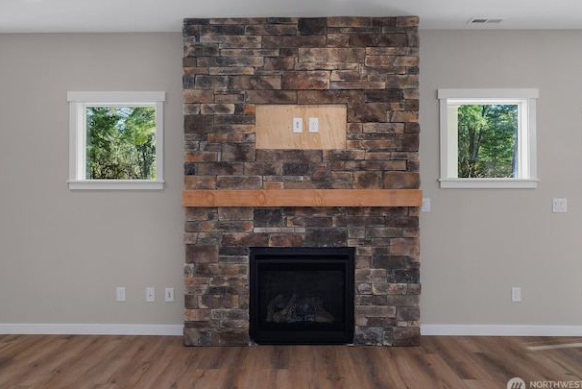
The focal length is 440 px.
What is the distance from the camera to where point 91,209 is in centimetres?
395

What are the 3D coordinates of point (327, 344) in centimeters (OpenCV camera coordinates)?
(30, 123, 361)

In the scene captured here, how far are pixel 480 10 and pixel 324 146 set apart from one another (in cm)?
163

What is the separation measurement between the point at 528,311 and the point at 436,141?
5.61ft

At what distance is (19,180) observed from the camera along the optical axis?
13.0 ft

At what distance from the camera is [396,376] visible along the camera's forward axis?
9.80 ft

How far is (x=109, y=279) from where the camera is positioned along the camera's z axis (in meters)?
3.95

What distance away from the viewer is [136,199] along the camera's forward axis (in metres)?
3.95

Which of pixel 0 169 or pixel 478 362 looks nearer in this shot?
pixel 478 362

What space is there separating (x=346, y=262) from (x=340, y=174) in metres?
0.73

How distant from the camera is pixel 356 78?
3.62 m

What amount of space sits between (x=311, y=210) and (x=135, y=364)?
69.3 inches

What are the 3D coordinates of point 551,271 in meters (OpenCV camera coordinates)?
(2.31, 0.68, 3.92)

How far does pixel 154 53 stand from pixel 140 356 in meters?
2.58

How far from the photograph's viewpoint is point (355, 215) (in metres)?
3.63

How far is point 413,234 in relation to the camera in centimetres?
362

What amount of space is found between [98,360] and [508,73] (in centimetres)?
414

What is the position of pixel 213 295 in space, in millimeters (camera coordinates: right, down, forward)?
(-638, 832, 3639)

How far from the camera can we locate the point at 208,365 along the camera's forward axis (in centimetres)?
321

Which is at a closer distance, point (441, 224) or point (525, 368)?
point (525, 368)

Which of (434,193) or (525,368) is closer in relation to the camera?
(525,368)
